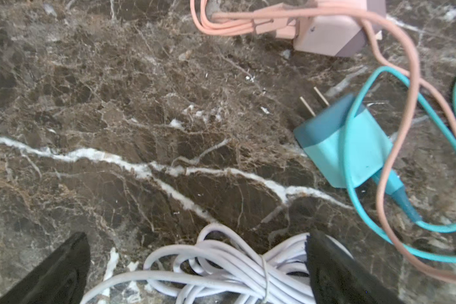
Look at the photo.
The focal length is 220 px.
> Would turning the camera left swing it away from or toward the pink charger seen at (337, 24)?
away from
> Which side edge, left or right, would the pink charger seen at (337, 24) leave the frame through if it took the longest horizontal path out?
left
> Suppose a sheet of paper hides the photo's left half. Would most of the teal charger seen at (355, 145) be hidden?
no
